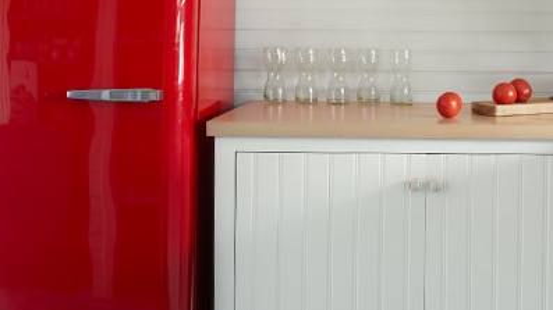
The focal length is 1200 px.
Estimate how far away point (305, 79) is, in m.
3.62
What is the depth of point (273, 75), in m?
3.61
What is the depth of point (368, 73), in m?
3.64
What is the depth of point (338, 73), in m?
3.62
